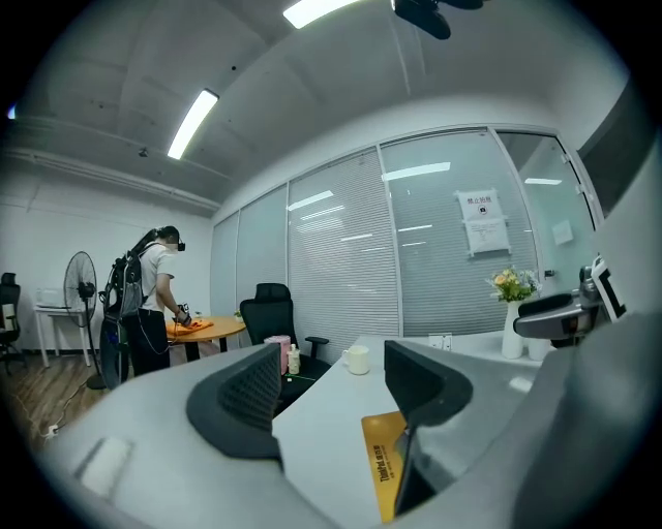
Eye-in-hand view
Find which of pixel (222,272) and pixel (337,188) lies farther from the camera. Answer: That would be pixel (222,272).
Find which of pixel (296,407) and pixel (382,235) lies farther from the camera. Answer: That would be pixel (382,235).
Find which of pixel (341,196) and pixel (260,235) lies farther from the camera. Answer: That would be pixel (260,235).
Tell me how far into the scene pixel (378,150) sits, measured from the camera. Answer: Estimated at 119 cm.
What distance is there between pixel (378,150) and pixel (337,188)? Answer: I get 52 cm.
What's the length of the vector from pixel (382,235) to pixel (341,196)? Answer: roughly 53 cm
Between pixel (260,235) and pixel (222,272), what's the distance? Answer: Looks like 111 cm.
